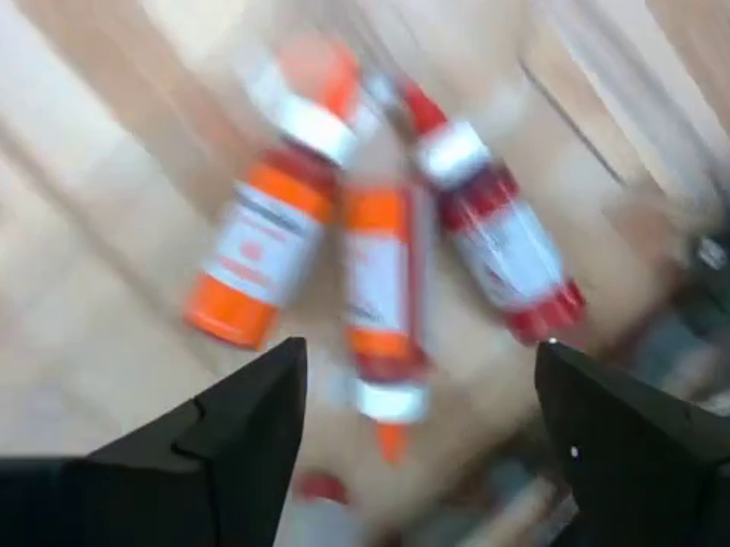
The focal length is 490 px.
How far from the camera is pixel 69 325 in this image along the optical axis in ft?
0.689

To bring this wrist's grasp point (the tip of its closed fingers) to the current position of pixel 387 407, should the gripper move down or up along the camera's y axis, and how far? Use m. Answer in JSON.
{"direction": "down", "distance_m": 0.037}

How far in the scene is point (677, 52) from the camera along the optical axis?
9.11 inches

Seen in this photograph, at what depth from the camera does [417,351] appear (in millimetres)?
202

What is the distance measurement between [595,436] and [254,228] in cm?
13.0

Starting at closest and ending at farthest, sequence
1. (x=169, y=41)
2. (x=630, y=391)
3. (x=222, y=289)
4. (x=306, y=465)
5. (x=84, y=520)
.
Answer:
(x=84, y=520)
(x=630, y=391)
(x=222, y=289)
(x=169, y=41)
(x=306, y=465)

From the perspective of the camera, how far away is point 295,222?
177mm

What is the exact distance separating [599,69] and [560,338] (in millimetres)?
129

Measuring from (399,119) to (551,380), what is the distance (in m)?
0.152

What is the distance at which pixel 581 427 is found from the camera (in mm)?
84

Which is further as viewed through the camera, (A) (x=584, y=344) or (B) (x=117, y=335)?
(A) (x=584, y=344)

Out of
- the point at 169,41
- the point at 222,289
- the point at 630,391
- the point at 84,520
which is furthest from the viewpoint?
the point at 169,41

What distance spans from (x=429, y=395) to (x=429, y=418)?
0.012 meters

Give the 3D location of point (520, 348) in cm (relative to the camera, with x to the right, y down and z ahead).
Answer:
(7.7, 3.7, 24.0)

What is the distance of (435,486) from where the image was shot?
0.243 meters

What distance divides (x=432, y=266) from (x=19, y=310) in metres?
0.177

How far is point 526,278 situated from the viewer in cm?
19.6

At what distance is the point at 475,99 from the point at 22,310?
0.702ft

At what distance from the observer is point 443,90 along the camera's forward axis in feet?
0.718

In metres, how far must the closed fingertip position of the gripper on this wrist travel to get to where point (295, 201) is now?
0.089

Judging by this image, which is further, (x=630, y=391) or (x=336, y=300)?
(x=336, y=300)

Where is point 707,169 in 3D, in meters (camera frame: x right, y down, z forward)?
(0.172, -0.052, 0.241)

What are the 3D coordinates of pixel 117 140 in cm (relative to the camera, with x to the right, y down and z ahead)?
(-10.1, -5.4, 20.4)

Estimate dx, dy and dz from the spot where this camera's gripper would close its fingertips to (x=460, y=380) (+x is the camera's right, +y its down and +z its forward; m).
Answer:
(0.033, 0.033, 0.129)

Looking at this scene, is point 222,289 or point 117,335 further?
point 117,335

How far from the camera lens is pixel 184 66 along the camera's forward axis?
20.3cm

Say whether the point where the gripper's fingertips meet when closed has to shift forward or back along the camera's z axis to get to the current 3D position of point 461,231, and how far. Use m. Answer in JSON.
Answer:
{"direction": "forward", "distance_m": 0.088}
